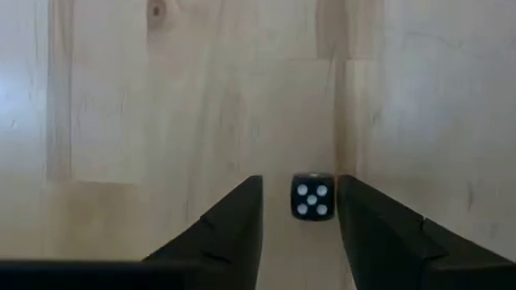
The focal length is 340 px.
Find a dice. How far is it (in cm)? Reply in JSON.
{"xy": [313, 195], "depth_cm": 10.6}
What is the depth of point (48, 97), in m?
0.138
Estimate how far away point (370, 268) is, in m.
0.080
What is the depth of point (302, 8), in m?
0.121
